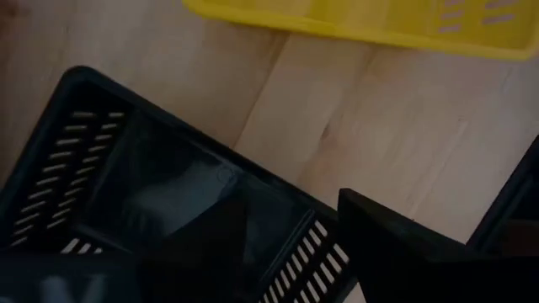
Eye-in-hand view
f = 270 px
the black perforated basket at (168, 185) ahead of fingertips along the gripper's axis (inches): 2.2
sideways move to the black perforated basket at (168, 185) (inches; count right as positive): -2.9
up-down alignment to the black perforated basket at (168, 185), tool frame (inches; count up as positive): -0.8
